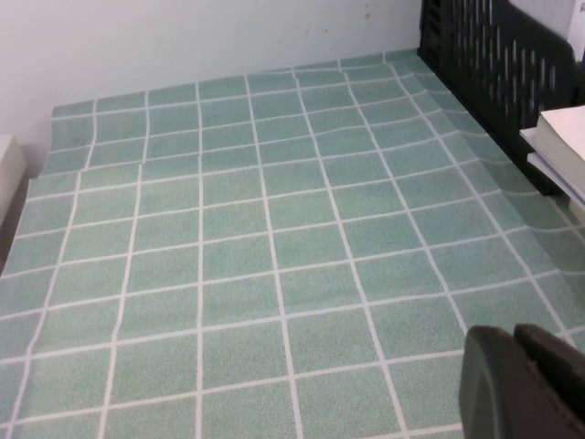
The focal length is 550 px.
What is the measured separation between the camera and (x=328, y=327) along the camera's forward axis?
0.313 metres

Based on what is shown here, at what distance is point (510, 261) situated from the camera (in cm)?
33.8

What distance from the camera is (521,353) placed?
3.92 inches

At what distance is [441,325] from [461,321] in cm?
1.1

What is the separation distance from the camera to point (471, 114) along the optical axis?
48.0 centimetres

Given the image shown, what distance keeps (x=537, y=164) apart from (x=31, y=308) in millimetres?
319

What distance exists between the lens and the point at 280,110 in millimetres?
520

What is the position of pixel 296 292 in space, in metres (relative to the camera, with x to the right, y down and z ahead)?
(0.001, 0.041, 0.337)

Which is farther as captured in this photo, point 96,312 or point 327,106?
point 327,106

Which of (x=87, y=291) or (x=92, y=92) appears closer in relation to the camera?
(x=87, y=291)

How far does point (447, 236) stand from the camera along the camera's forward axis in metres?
0.362

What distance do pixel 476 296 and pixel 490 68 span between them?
8.27 inches

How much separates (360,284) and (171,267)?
12.5cm

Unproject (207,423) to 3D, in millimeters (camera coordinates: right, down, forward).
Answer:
(-43, 97, 274)

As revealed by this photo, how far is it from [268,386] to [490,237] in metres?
0.172

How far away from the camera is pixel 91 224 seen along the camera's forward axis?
0.411 m

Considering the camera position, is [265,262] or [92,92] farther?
[92,92]

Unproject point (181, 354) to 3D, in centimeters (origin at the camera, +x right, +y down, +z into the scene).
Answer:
(-6.3, 7.1, 30.9)

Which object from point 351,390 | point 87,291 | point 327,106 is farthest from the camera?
point 327,106

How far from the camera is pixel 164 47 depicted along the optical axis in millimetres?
547

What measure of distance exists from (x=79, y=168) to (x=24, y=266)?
0.119 metres

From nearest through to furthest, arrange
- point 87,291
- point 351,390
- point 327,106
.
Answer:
point 351,390 → point 87,291 → point 327,106

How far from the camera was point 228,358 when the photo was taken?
0.304m
